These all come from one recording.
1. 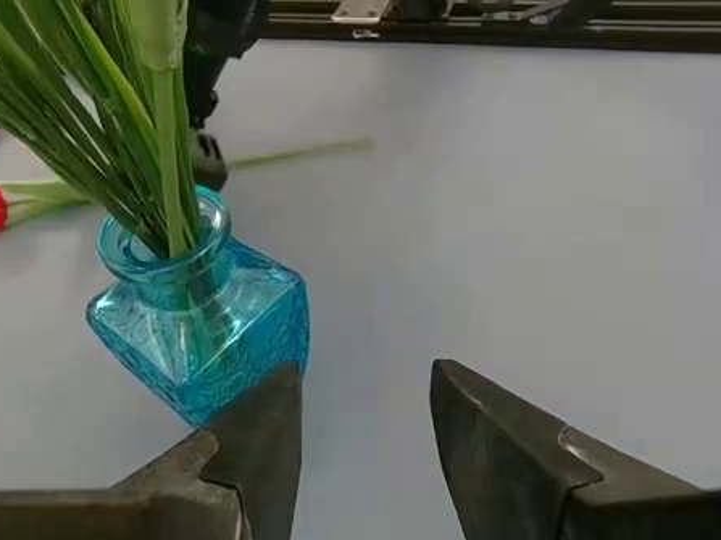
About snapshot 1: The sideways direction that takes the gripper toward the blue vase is left.
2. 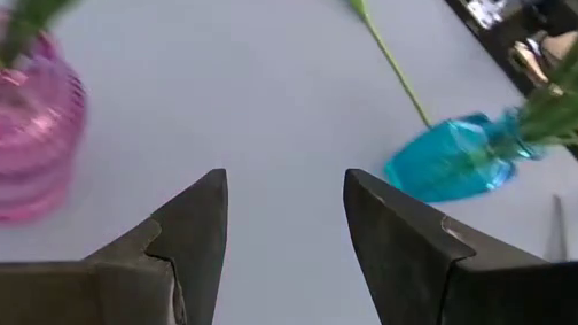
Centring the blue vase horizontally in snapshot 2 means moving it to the left.
